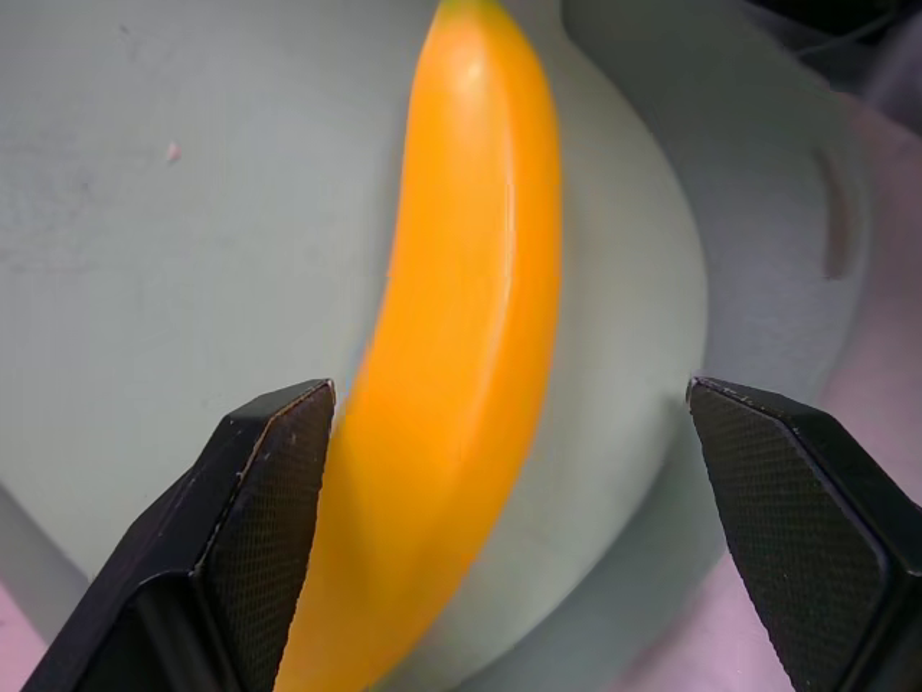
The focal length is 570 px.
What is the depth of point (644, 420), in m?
0.107
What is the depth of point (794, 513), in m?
0.071
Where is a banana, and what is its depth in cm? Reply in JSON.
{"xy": [434, 433], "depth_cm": 9.1}
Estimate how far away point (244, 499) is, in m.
0.065
